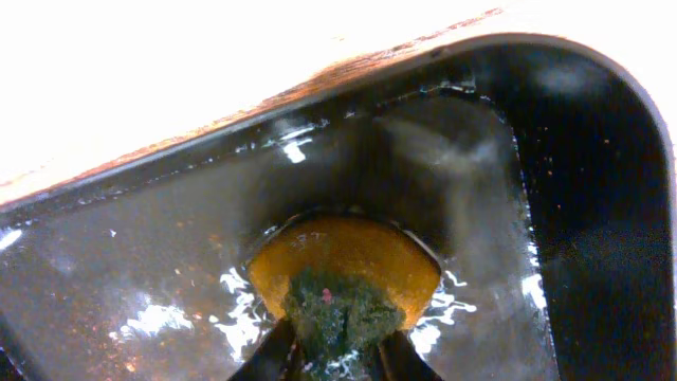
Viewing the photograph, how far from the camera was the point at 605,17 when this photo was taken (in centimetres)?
8.1

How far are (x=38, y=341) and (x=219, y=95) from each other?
111mm

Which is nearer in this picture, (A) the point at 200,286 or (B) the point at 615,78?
(B) the point at 615,78

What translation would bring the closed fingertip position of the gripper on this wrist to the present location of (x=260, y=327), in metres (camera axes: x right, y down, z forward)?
(-0.024, 0.010, 0.016)

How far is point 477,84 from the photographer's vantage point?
0.269 ft

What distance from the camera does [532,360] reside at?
110 mm

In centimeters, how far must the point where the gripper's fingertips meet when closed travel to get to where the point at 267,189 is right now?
4.0

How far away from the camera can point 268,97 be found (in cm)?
9.2

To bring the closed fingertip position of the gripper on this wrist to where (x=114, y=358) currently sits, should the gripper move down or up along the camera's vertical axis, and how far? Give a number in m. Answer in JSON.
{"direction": "down", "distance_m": 0.025}

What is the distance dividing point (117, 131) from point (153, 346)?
7.4 cm

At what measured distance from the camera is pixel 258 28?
8.7 centimetres

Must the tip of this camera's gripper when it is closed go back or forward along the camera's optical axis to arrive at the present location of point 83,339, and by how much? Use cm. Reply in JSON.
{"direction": "forward", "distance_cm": 2.4}

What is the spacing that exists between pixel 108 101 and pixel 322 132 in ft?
0.201

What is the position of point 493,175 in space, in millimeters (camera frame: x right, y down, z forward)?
(43, -4, 93)

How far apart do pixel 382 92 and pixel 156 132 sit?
6.4cm

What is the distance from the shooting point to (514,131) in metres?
0.089

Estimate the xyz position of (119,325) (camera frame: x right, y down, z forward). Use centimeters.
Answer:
(-7.4, 4.6, 11.6)

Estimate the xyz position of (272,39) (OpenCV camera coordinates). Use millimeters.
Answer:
(-16, -38, 88)

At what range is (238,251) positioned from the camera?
0.341 ft

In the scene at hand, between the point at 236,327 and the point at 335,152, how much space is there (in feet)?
0.221

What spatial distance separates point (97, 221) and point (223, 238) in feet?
0.130

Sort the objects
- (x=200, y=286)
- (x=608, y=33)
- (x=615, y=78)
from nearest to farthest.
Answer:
(x=615, y=78)
(x=608, y=33)
(x=200, y=286)

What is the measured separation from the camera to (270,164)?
9.5 centimetres

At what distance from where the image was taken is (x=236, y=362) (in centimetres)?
11.8

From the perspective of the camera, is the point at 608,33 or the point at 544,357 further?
the point at 544,357

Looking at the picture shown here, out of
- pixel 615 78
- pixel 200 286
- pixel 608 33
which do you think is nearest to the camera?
pixel 615 78

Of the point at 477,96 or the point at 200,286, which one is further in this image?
the point at 200,286
